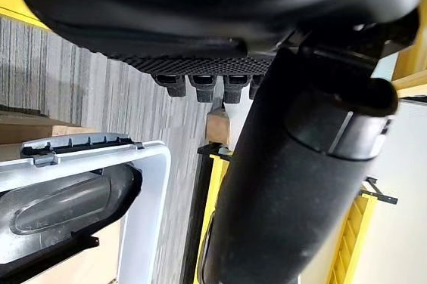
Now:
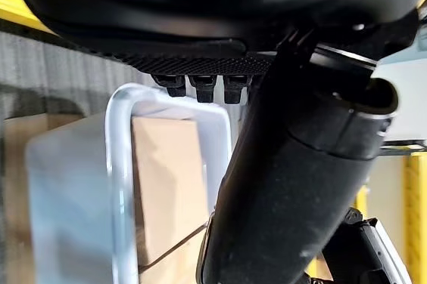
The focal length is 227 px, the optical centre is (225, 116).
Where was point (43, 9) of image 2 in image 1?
on the gripper
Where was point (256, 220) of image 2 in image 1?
on the gripper
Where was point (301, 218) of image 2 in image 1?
on the gripper
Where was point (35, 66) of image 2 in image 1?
out of view
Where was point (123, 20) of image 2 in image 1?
on the gripper
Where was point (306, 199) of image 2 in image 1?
on the gripper
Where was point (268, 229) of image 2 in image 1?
on the gripper
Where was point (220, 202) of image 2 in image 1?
on the gripper
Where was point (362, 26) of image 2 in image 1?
on the gripper
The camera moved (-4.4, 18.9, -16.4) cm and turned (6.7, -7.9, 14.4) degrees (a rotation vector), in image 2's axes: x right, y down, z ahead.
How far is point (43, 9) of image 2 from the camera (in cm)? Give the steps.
Same point in image 1: it moves with the camera, so can't triangulate
Depth by eye: about 4.8 cm
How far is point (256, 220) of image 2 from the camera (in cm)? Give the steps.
Same point in image 1: it moves with the camera, so can't triangulate
Depth by eye: about 7.3 cm
